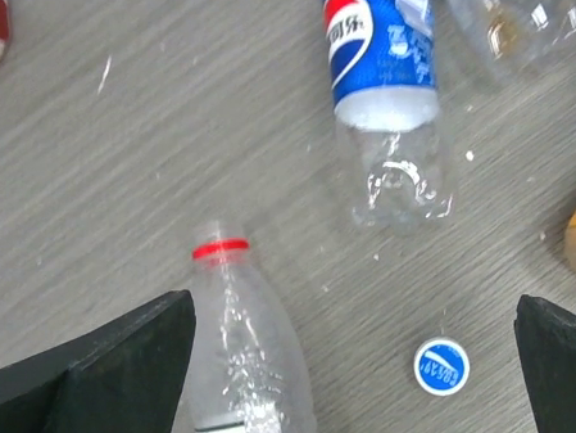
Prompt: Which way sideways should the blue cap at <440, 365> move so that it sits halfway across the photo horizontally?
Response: left

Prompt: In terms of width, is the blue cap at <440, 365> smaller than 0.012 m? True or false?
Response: false

